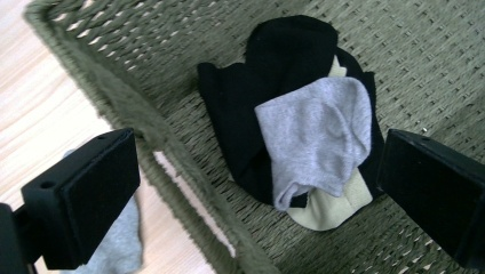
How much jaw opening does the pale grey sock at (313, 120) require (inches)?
2.8
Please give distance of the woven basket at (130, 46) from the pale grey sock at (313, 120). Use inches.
6.0
